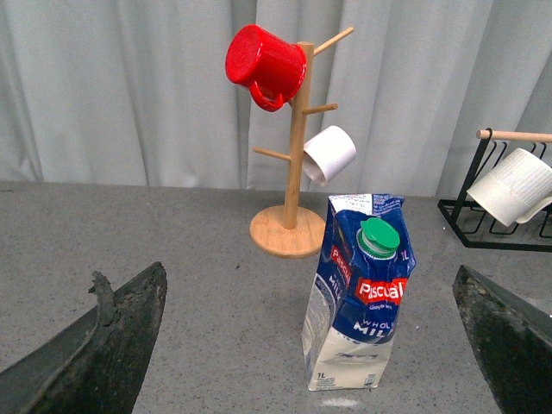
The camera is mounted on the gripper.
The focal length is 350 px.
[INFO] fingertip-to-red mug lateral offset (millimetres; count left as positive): 21
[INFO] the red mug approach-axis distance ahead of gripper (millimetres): 322
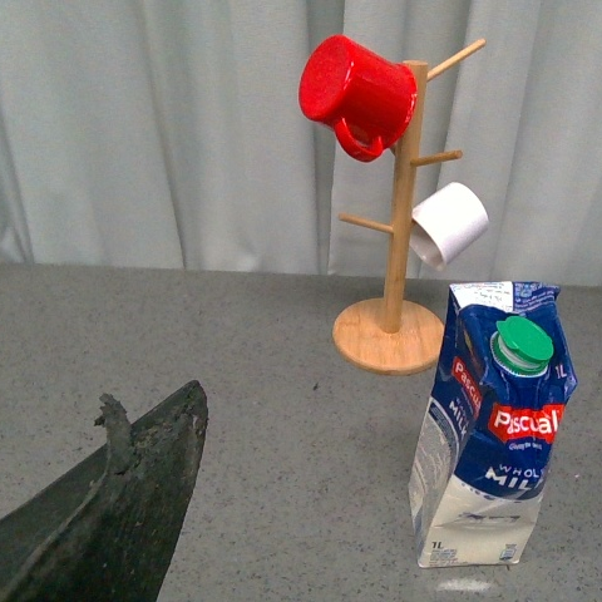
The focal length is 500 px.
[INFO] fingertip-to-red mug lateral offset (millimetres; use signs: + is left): 16
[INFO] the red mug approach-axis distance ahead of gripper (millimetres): 323
